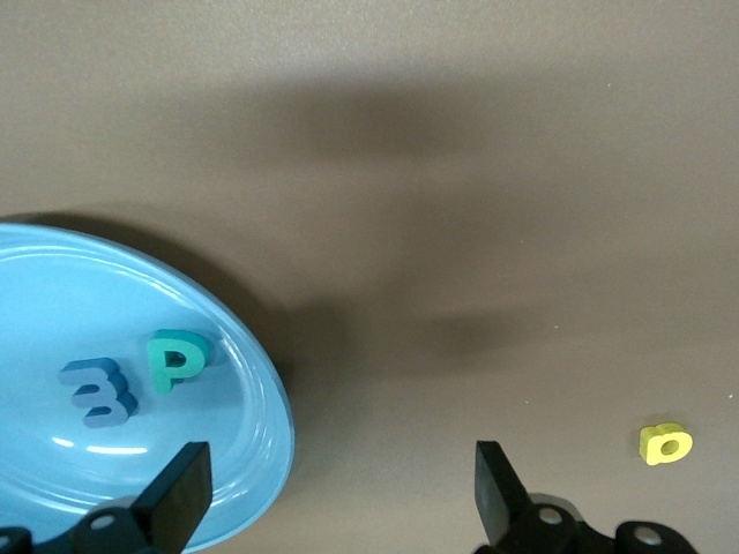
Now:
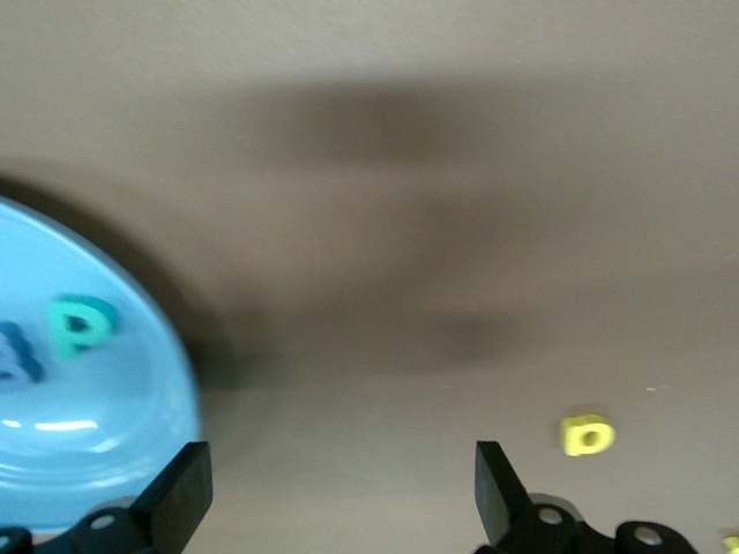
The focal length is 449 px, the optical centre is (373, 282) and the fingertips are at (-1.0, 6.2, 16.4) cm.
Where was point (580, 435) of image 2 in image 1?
[660, 445]
